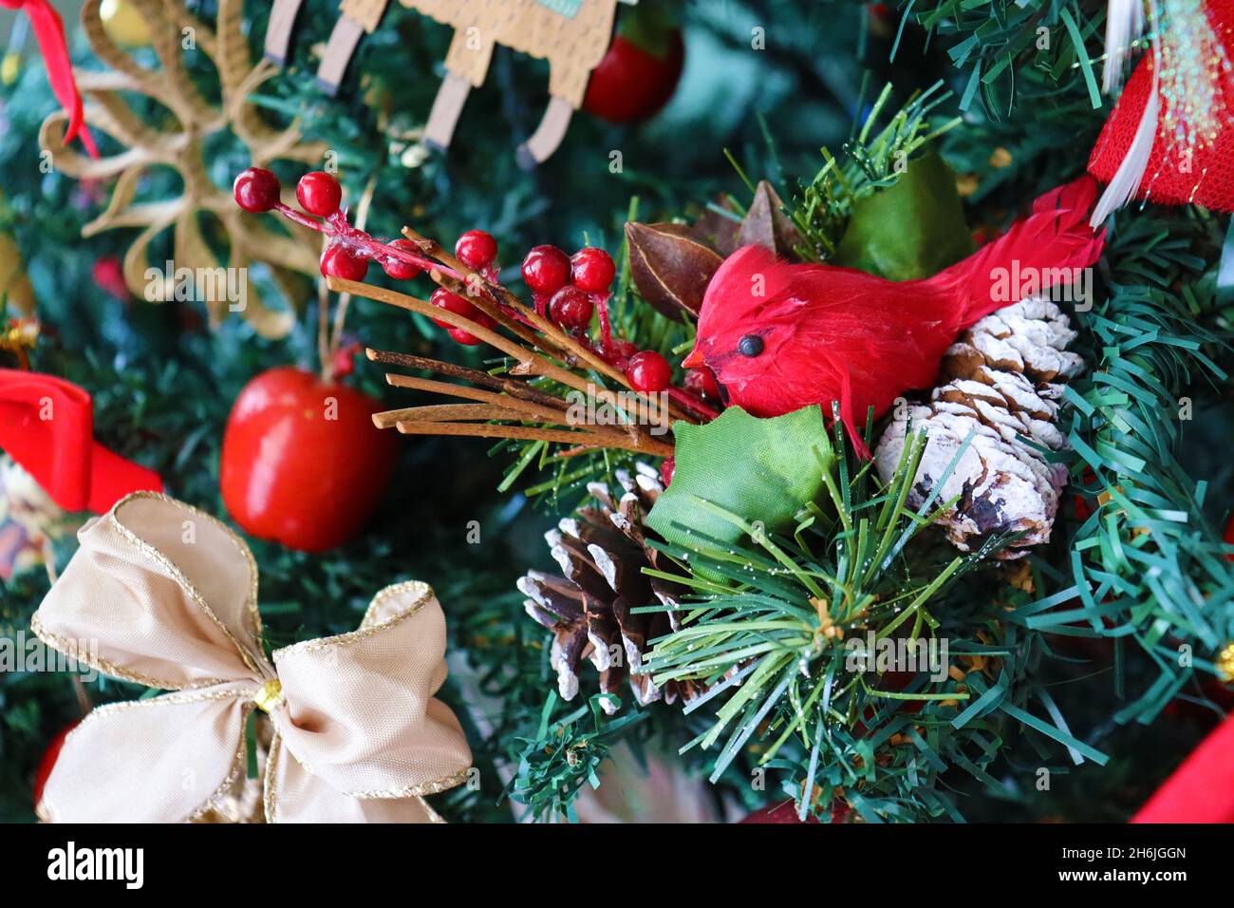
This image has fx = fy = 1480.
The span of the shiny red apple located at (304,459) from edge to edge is fifty-three millimetres.
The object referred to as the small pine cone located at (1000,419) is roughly fifty-eight millimetres long.
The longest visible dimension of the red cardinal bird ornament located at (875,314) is ninety-nine millimetres.
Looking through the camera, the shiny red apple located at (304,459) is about four hundred twenty-seven millimetres away.
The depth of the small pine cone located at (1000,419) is three hundred thirty-two millimetres.
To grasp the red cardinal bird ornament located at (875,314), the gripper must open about forty-two millimetres.
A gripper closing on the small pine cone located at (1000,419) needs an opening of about thirty-six millimetres.
